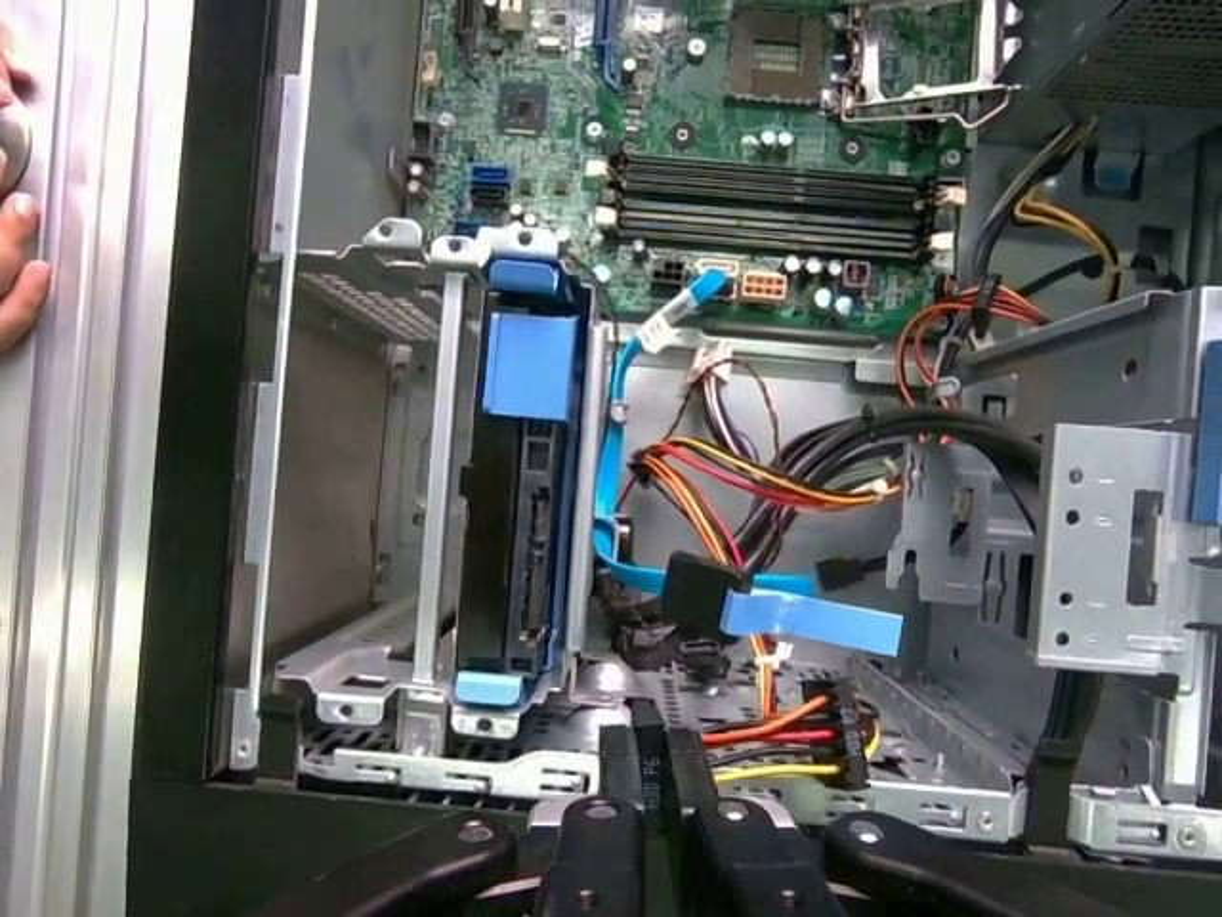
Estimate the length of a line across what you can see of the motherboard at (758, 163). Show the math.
Real size ≈ 23.7 cm
Endpoints: (416, 152), (961, 170)
Size in pixels = sqrt((961 - 416)^2 + (170 - 152)^2) = 545 px
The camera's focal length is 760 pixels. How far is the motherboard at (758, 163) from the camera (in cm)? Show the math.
Distance from the camera = focal length * real size / size in pixels = 760 * 23.7 / 545 = 33.0 cm
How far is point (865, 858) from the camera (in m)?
0.099
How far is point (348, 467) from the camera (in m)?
0.298
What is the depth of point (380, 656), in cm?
22.7
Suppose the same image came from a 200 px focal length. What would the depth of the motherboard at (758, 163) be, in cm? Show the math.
Distance from the camera = focal length * real size / size in pixels = 200 * 23.7 / 545 = 8.7 cm
